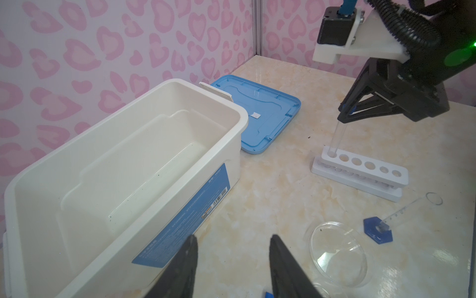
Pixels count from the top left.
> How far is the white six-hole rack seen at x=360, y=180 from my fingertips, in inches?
14 in
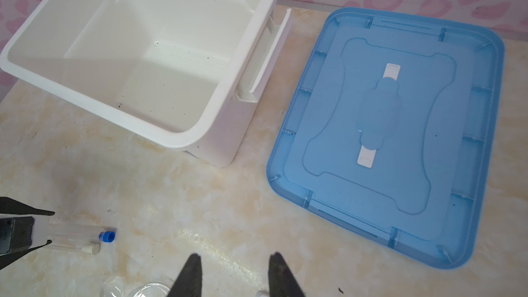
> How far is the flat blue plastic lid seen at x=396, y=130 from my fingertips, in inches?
13 in
